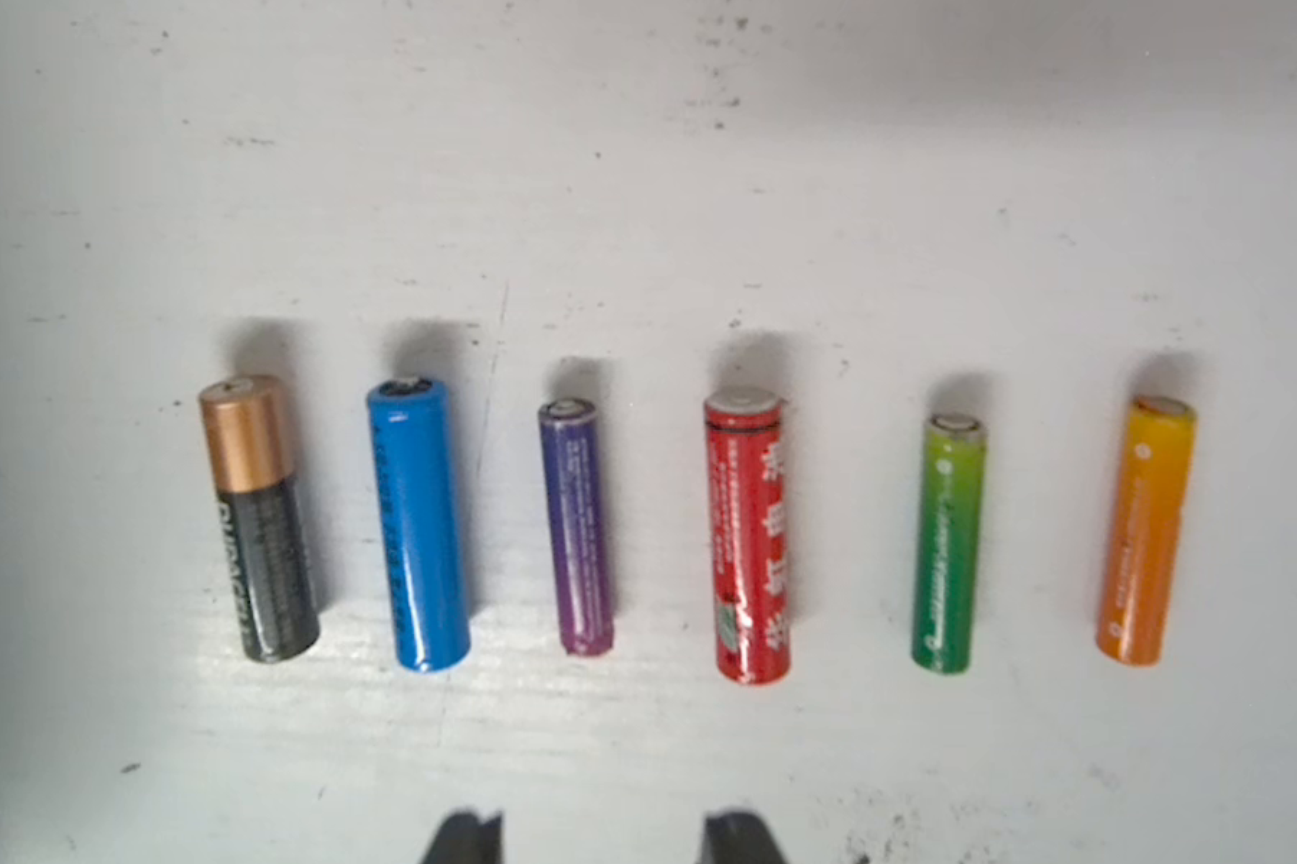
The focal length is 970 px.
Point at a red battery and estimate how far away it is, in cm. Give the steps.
Pixel: (742, 414)
Endpoints: (742, 386), (756, 685)
Size in the image = √((756 - 742)² + (685 - 386)²) = 299 px
True size ≈ 5.0 cm
Distance = focal length × true size / size in the image = 970 × 5.0 / 299 = 16.2 cm
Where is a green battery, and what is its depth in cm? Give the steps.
Pixel: (954, 444)
Endpoints: (940, 673), (956, 415)
Size in the image = √((956 - 940)² + (673 - 415)²) = 258 px
True size ≈ 4.4 cm
Distance = focal length × true size / size in the image = 970 × 4.4 / 258 = 16.5 cm
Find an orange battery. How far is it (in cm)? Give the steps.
Pixel: (1165, 426)
Endpoints: (1124, 662), (1165, 399)
Size in the image = √((1165 - 1124)² + (662 - 399)²) = 266 px
True size ≈ 4.4 cm
Distance = focal length × true size / size in the image = 970 × 4.4 / 266 = 16.0 cm
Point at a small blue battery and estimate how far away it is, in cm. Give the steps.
Pixel: (407, 408)
Endpoints: (405, 380), (433, 670)
Size in the image = √((433 - 405)² + (670 - 380)²) = 291 px
True size ≈ 5.0 cm
Distance = focal length × true size / size in the image = 970 × 5.0 / 291 = 16.7 cm
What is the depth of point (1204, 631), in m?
0.17
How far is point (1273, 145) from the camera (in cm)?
15.4
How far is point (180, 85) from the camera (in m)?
0.17
